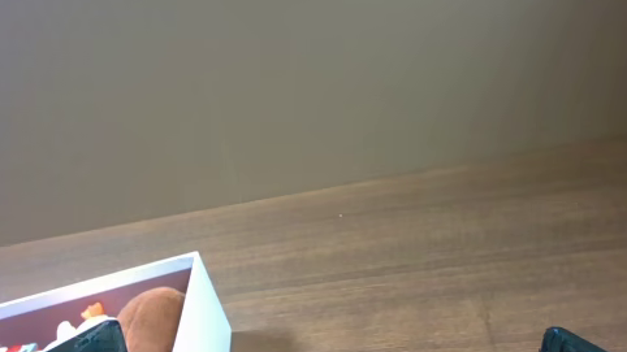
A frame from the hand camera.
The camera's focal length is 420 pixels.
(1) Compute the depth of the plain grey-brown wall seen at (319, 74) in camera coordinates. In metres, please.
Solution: about 0.57 metres
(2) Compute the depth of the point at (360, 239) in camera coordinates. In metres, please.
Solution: about 0.49 metres
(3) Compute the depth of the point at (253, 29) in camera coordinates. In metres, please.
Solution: about 0.56 metres
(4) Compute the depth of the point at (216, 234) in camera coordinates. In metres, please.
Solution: about 0.59 metres
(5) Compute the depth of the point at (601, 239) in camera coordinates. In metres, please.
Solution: about 0.38 metres
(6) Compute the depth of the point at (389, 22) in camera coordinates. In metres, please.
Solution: about 0.53 metres
